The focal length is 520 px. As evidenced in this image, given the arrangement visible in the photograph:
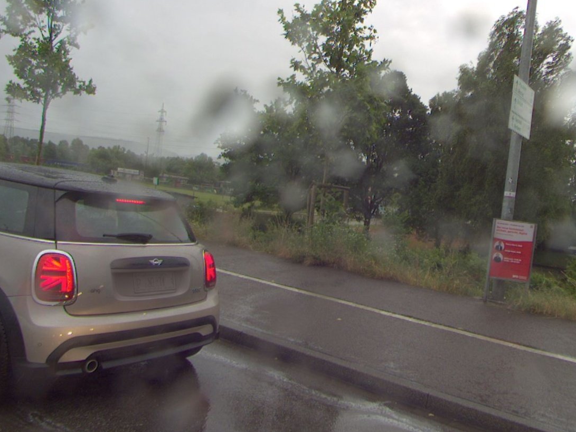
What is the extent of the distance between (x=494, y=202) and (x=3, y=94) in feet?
89.5

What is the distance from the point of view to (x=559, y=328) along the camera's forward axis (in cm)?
655

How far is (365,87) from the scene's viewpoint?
11.1m

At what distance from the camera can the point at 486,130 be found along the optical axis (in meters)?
30.7

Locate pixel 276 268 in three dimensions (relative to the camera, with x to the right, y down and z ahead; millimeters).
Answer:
(-163, 854, 9009)

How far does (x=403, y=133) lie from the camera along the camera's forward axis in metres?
38.4

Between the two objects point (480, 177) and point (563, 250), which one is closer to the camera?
point (480, 177)

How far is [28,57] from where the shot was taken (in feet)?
58.2

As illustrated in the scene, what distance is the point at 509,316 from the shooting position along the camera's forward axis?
23.2 ft

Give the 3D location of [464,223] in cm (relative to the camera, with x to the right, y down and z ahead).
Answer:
(1155, 49, 3289)

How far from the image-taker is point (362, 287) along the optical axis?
7.95 m

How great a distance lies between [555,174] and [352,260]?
29.6m

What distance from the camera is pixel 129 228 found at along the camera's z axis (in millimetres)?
4030

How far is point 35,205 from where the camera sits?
11.7ft

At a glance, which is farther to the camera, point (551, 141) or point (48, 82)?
point (551, 141)

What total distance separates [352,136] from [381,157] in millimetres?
28132

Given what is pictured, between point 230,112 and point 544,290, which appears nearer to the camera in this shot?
point 544,290

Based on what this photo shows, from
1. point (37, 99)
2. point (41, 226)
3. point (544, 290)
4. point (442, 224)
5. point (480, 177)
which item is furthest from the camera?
point (442, 224)

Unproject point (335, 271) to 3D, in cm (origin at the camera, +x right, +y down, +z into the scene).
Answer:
(86, 94, 920)

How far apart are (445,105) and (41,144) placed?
905 inches

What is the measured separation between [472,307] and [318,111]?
6.30 meters

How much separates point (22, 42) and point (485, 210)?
25.2 meters

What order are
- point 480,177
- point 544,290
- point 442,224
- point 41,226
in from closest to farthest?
point 41,226, point 544,290, point 480,177, point 442,224
